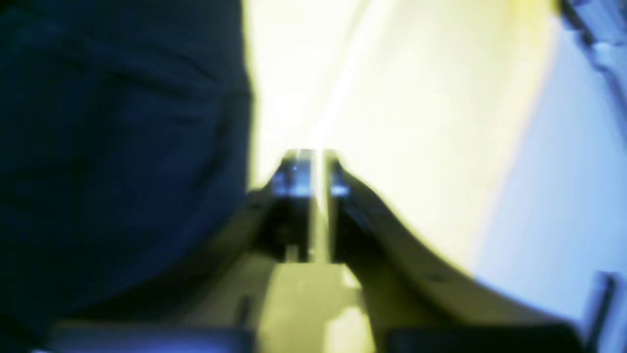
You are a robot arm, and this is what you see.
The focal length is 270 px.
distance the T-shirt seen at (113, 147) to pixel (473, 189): 32.1 cm
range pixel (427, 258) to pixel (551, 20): 48.7 cm
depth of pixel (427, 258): 6.2 cm
